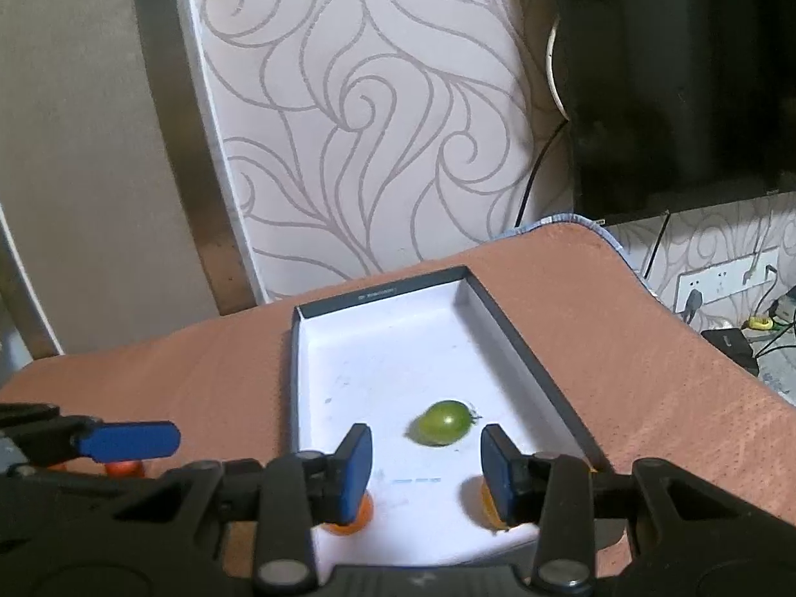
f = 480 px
A point further along the ray from the dark TV @ (x=715, y=49) past the green tomato @ (x=448, y=421) lies on which side of the green tomato @ (x=448, y=421), right or left? left
Seen from the camera, does reaching the green tomato @ (x=448, y=421) from its right put the hand between the dark TV @ (x=715, y=49) and the green tomato @ (x=448, y=421)? yes
